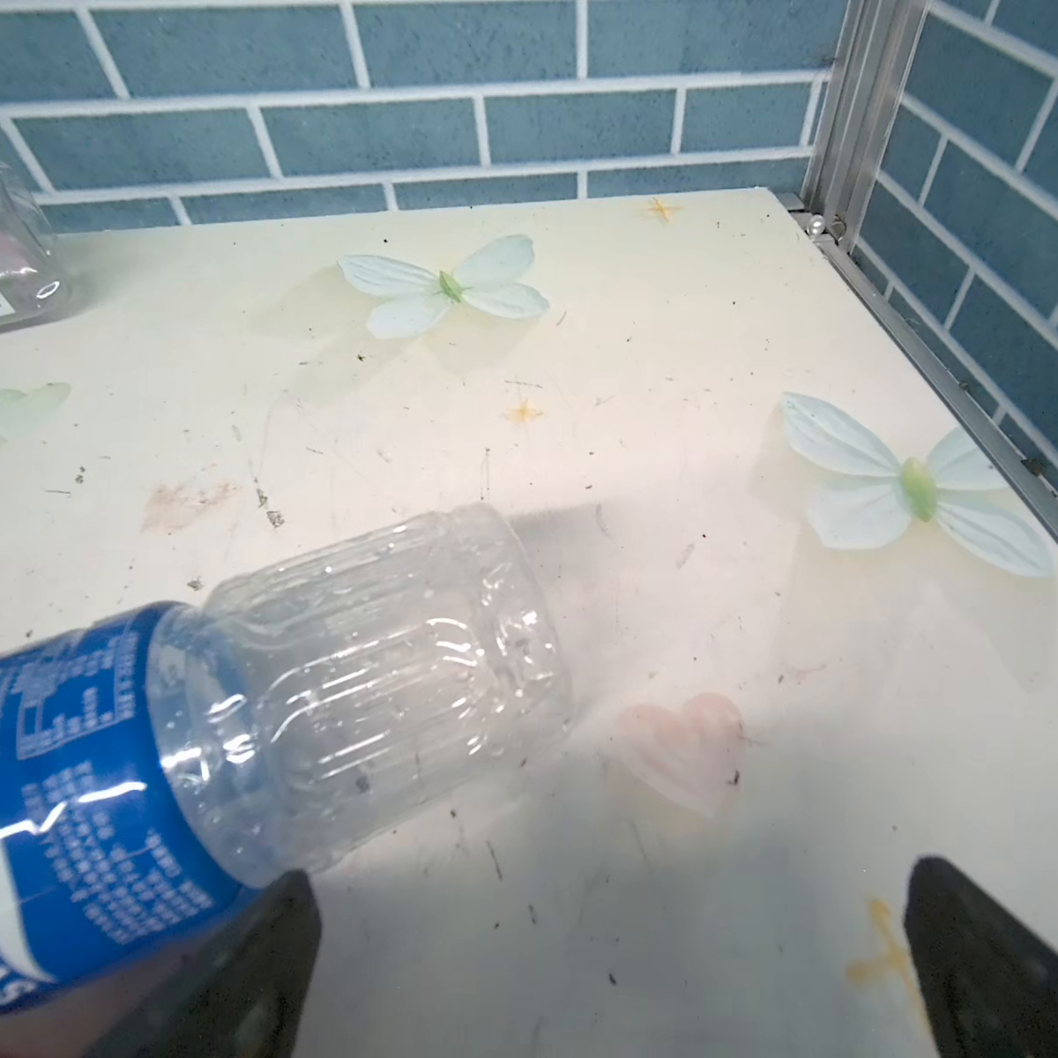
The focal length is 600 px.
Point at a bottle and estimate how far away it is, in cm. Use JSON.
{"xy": [93, 784], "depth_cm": 9.9}
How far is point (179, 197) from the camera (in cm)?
36.1
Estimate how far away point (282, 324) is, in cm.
28.7
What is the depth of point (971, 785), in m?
0.17
